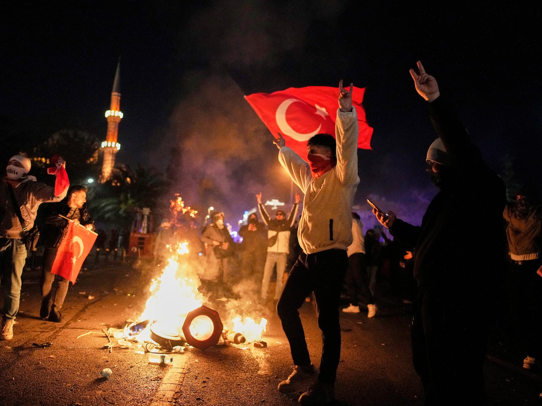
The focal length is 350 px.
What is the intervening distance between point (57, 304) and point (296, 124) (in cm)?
508

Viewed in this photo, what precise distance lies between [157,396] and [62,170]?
2918 mm

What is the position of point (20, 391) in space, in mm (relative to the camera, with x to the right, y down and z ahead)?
(-1906, 1437, 2634)

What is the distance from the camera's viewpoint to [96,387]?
2802mm

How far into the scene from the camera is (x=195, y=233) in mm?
11817

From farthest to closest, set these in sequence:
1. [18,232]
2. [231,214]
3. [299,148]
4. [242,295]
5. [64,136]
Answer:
[231,214]
[64,136]
[242,295]
[299,148]
[18,232]

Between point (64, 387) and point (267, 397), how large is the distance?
163 centimetres

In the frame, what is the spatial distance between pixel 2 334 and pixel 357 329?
15.8 feet

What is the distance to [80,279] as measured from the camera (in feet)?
31.9

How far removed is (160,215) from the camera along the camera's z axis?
111 ft

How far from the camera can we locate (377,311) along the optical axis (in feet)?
24.8

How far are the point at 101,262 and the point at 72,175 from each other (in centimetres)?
719

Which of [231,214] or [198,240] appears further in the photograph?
[231,214]

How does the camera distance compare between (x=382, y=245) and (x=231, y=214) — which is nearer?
(x=382, y=245)

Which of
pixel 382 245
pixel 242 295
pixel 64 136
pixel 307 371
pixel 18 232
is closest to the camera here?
pixel 307 371

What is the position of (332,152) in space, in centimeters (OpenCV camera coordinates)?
(55, -46, 320)

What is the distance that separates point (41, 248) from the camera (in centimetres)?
1240

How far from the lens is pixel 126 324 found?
4.67m

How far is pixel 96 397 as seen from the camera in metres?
2.64

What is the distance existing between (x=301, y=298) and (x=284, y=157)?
1.41m

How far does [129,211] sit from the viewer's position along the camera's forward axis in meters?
35.9

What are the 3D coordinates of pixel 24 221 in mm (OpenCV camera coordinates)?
(-2851, 212, 4015)

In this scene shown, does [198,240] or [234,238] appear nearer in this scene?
[198,240]
